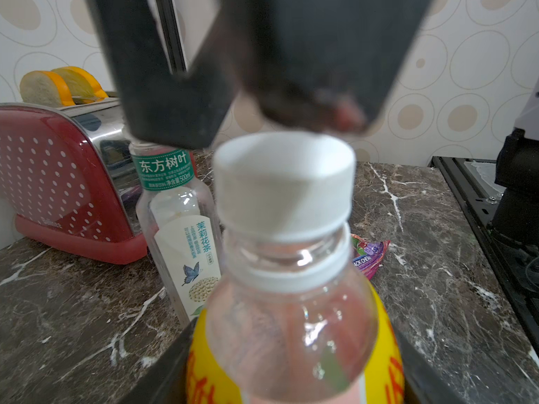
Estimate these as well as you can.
(1) If the gripper pulled the green label at (165, 170) sideways toward itself, which way would the green label at (165, 170) slide, left or right, from the camera's view?
A. right
B. left
Solution: A
(2) Which direction should the bottle at (177, 215) be nudged, right or left, to bring it sideways toward the yellow-red label at (376, 387) in the picture?
A. right
B. left
Solution: A
(3) Poking the yellow-red label at (376, 387) so it drifts toward the green label at (165, 170): left or right side, as the camera sees it?
A. left
B. right
Solution: B
(4) To stretch a string straight from the camera to one object, which needs the longer string, the yellow-red label at (376, 387) or the bottle at (177, 215)?
A. the bottle
B. the yellow-red label
Solution: A
(5) Relative to the bottle at (177, 215), is a leftward gripper move in the camera view a move toward or away from it?
A. toward
B. away from
Solution: A
(6) If a photographer sorted just the yellow-red label at (376, 387) and the bottle at (177, 215) into near and far layers, would the yellow-red label at (376, 387) go in the background or the foreground?
A. the background
B. the foreground
Solution: B
